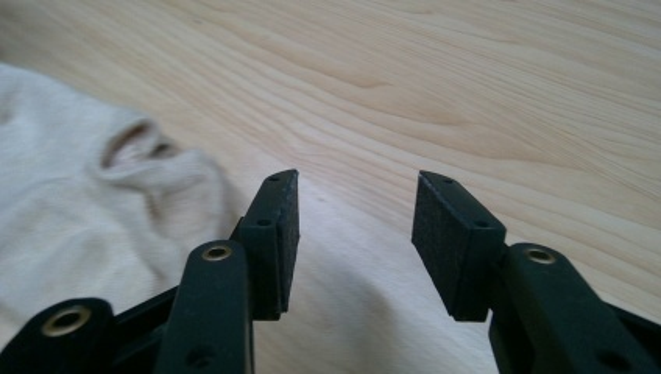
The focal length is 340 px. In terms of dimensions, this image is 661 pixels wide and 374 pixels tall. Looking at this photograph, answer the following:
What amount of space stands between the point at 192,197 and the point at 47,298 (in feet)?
0.198

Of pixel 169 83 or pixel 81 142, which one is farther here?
pixel 169 83

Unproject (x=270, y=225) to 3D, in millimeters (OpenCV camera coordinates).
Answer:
(-13, 8, 74)

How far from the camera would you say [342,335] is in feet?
0.388

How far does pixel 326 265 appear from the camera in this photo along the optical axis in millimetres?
132

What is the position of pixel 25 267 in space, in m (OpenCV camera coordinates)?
(-0.113, 0.030, 0.126)

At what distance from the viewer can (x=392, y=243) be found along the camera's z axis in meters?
0.138

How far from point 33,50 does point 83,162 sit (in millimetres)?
106

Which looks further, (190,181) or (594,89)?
(594,89)

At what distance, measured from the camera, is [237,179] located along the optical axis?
153mm

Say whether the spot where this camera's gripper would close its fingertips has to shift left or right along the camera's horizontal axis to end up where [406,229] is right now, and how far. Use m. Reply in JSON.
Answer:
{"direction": "right", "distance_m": 0.023}

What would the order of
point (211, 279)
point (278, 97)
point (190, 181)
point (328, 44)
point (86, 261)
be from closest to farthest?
1. point (211, 279)
2. point (86, 261)
3. point (190, 181)
4. point (278, 97)
5. point (328, 44)

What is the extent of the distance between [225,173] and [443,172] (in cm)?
10.2

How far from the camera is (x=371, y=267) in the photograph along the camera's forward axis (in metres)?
0.132

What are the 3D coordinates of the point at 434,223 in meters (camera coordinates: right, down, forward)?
(0.028, 0.009, 0.090)

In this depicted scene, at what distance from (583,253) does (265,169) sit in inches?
5.57

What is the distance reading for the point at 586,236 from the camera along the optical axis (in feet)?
0.476

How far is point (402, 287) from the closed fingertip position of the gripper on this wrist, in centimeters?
3.9

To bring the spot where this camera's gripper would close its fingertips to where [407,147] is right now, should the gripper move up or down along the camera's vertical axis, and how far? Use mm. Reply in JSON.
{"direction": "up", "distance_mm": 29}

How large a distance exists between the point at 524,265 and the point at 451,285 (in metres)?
0.018

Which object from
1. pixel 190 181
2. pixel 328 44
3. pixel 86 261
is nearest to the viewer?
pixel 86 261

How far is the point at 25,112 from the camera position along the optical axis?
0.558 ft

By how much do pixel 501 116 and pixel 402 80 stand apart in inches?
2.30

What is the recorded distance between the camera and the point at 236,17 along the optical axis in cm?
23.1

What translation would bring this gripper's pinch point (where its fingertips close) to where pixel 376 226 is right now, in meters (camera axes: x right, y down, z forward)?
(0.011, 0.008, 0.030)

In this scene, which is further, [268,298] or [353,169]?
[353,169]

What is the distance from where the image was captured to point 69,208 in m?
0.140
